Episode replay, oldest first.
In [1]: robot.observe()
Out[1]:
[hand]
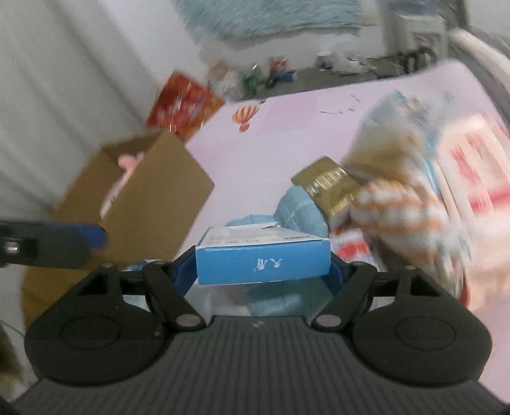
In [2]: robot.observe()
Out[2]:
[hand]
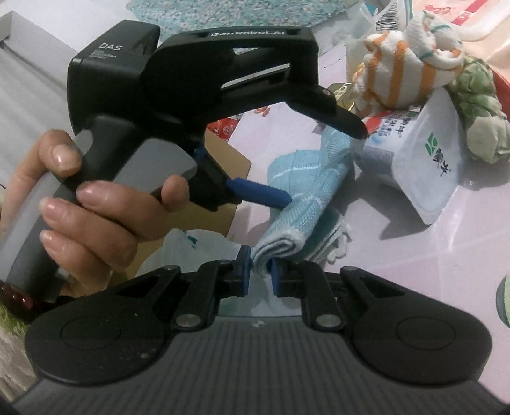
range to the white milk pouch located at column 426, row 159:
0.107 m
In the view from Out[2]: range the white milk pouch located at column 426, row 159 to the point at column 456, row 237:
0.048 m
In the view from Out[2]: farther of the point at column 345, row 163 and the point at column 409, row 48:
The point at column 345, row 163
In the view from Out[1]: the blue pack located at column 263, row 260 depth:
0.102 m
